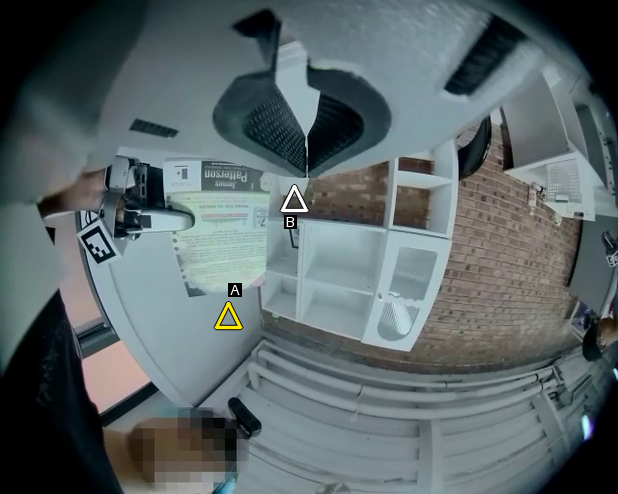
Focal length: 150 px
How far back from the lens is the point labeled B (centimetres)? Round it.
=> 104 cm.
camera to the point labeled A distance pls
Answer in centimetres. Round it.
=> 109 cm.
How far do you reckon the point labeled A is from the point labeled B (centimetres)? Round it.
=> 111 cm.
